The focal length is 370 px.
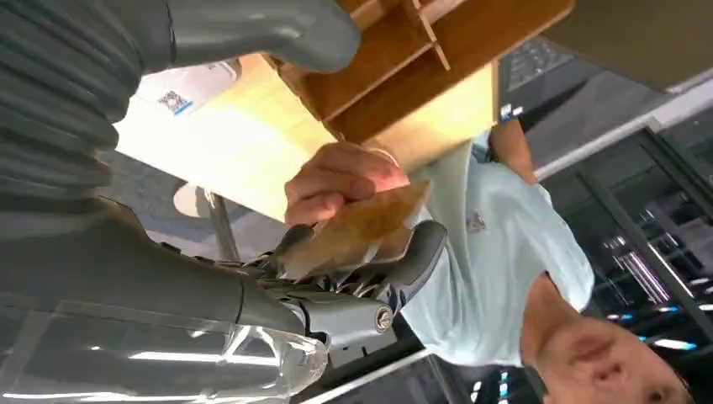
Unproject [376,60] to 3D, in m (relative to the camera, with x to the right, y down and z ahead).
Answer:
(0.015, -0.110, 0.277)

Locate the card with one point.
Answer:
(363,225)

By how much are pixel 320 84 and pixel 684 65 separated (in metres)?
0.255

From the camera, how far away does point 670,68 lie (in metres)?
0.247

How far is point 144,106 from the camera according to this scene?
329 millimetres

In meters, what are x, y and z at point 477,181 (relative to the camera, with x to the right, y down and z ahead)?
(0.223, -0.044, 0.673)

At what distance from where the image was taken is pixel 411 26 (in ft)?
0.889

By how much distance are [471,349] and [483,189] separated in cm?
27.7

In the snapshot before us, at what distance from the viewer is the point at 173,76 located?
0.308 meters

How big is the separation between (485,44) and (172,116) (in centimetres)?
28.7

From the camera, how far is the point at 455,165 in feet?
2.168

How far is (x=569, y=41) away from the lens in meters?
0.313

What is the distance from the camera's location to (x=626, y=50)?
27.4 cm

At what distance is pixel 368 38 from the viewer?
11.28 inches

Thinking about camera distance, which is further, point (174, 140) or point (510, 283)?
point (510, 283)

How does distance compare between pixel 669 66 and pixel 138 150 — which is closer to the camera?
pixel 669 66

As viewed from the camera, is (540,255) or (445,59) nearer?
(445,59)

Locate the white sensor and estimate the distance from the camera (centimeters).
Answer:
(180, 92), 32.4 centimeters

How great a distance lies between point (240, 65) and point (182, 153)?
5.67 inches
